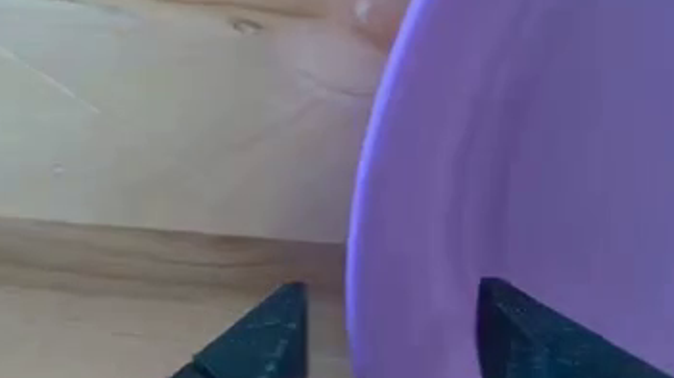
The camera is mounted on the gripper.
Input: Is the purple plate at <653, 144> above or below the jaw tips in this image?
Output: In the image, the purple plate at <653, 144> is above the jaw tips.
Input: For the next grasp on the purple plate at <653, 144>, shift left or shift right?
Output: My answer: right.
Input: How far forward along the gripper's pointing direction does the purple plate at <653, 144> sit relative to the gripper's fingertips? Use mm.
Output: The purple plate at <653, 144>: 20mm.
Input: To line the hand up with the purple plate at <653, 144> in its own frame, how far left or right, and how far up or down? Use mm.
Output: The gripper should go 50mm right and 24mm up.
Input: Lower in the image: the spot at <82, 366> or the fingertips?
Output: In the image, the spot at <82, 366> appears lower than the fingertips.
